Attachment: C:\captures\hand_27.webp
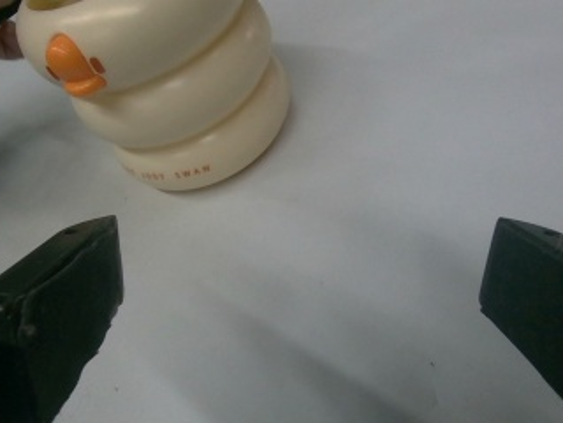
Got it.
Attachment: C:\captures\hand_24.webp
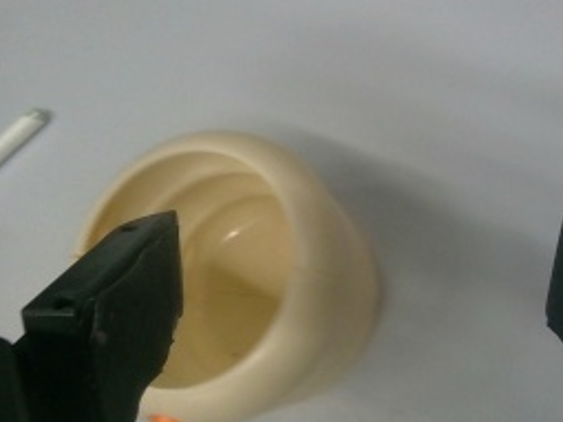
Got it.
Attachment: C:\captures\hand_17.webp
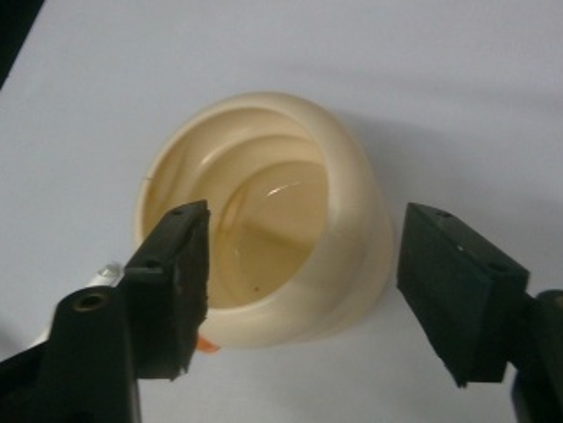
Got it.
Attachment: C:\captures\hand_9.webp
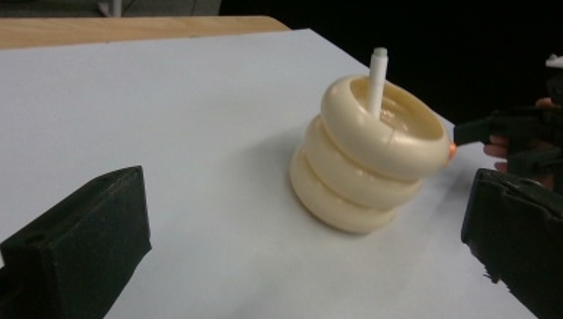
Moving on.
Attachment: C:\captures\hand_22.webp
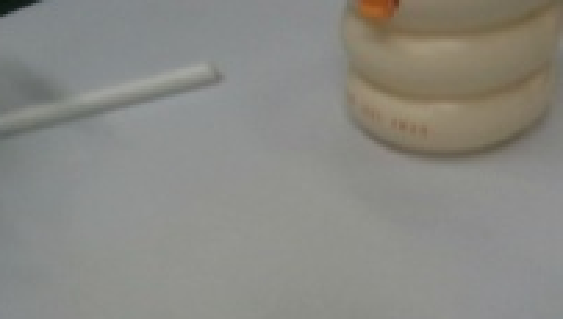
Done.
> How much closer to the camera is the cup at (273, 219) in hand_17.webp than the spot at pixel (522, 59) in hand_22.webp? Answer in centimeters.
7.1
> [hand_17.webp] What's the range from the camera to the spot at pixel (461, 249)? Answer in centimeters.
7.7
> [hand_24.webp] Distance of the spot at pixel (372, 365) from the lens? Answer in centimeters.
22.5
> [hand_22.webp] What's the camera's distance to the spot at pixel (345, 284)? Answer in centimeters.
25.0
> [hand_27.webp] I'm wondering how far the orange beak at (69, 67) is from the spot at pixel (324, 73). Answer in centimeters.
14.3
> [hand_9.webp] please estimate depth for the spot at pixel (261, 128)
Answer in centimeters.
33.5
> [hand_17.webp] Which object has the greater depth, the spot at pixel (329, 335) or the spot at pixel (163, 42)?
spot at pixel (163, 42)
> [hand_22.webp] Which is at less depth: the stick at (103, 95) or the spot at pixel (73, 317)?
spot at pixel (73, 317)
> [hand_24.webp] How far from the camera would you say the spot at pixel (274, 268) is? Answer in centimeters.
24.4
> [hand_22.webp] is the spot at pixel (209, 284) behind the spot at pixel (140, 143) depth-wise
no
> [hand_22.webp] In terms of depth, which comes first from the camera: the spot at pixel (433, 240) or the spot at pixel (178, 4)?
spot at pixel (433, 240)
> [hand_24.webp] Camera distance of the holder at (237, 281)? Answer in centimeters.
24.8
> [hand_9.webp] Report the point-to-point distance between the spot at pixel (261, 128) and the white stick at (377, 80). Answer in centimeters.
13.1
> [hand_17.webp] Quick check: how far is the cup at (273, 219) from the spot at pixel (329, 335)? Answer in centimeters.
7.1
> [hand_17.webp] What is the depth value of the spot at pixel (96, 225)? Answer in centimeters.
29.5
